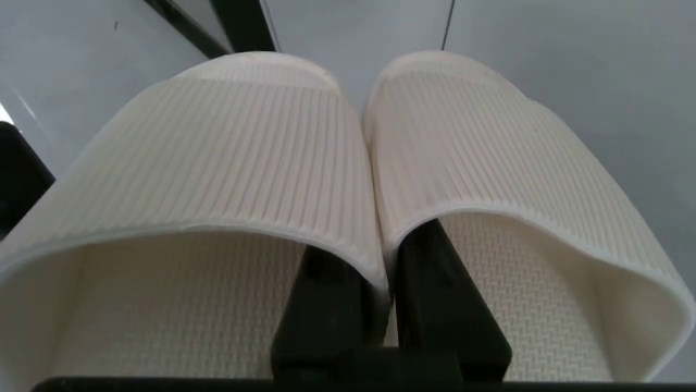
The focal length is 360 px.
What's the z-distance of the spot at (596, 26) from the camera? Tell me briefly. Around 0.363 m.
